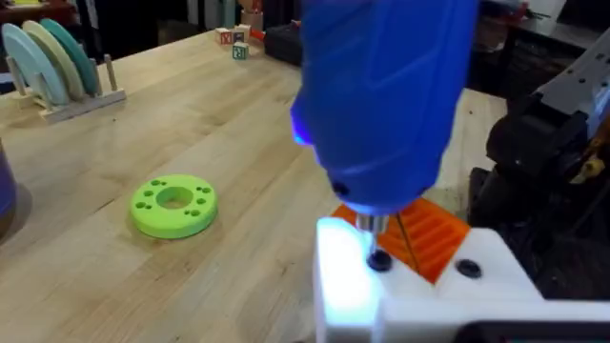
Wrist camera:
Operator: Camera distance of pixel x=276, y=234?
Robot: about 38.1 cm
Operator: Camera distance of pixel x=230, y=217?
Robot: about 39.3 cm
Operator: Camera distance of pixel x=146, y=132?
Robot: about 50.7 cm
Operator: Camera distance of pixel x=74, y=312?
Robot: about 28.3 cm
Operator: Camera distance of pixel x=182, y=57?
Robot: about 75.9 cm
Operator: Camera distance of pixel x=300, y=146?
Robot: about 53.7 cm
